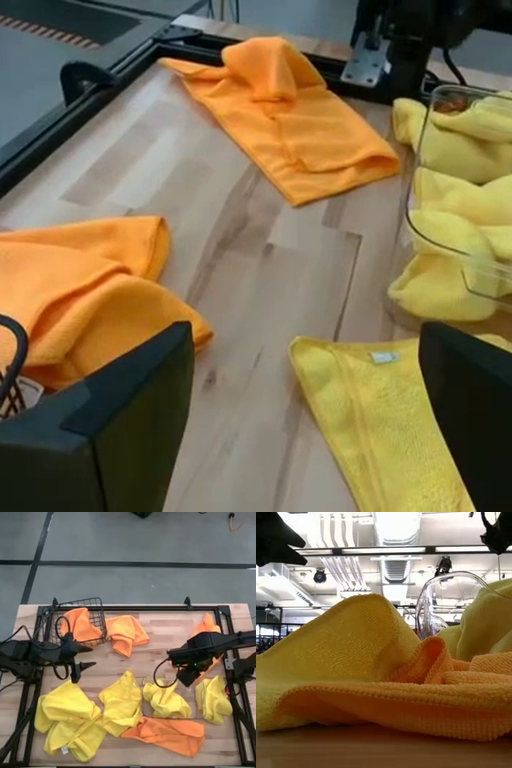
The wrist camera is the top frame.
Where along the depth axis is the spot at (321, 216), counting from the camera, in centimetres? Close to 47.6 cm.
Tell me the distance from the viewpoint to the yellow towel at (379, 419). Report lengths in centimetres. The yellow towel at (379, 419) sits about 30.1 cm away.
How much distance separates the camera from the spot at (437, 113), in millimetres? Looks like 520 mm.
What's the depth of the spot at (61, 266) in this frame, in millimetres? The spot at (61, 266) sits about 370 mm away.
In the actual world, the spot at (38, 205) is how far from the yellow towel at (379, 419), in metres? Straight line: 0.378 m.
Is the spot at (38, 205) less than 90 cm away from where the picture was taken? Yes.
